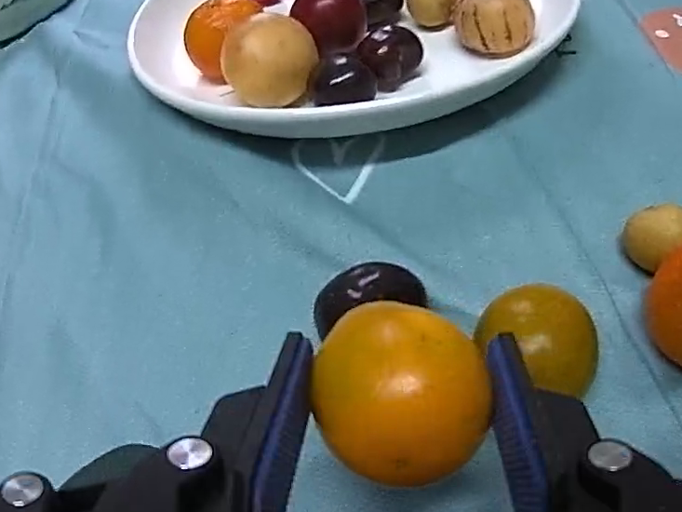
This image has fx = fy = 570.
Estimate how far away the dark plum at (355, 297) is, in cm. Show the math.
Actual span: about 3.5 cm
Edge pixels: (313, 312), (418, 277)
Span in the image = sqrt((418 - 313)^2 + (312 - 277)^2) = 111 px
Distance from the camera = focal length * actual span / span in the image = 570 * 3.5 / 111 = 18.0 cm
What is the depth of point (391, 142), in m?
0.25
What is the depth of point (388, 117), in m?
0.23
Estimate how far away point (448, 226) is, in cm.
21.6
